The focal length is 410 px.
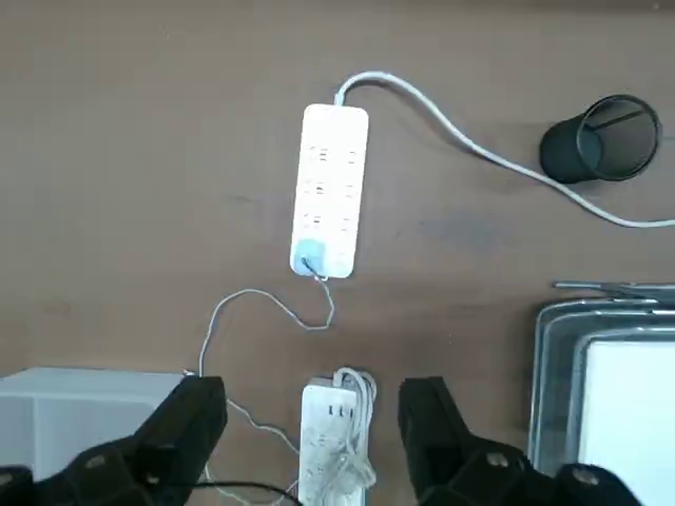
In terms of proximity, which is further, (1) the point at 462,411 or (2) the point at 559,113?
(1) the point at 462,411

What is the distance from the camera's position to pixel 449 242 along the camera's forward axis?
0.536 metres

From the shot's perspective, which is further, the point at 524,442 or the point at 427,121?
the point at 524,442

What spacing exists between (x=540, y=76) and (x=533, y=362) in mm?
374

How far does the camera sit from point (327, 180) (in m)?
0.509

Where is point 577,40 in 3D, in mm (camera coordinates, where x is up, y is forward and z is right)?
(273, 507, 297)

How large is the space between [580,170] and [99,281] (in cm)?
62.1

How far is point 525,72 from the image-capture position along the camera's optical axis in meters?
0.512

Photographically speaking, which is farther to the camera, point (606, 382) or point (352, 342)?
point (352, 342)

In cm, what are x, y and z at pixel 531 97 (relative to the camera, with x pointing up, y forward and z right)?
(20.4, 51.5, 24.2)

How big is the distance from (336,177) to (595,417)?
1.224ft

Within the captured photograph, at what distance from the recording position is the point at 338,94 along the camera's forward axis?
1.664ft

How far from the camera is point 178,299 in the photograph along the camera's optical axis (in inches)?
21.63

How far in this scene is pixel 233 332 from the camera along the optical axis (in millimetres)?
553

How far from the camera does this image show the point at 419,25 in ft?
1.668

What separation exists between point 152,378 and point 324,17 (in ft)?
1.696

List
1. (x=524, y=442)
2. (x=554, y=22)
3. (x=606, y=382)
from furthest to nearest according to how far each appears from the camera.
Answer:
(x=524, y=442) > (x=554, y=22) > (x=606, y=382)

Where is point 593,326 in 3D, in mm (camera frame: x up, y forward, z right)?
(-67, 393, 245)

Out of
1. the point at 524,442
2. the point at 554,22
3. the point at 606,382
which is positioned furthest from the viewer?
the point at 524,442

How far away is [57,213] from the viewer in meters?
0.540

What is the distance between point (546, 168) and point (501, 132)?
0.240 ft

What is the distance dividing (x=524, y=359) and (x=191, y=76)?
577 mm

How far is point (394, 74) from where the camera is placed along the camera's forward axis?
0.515m
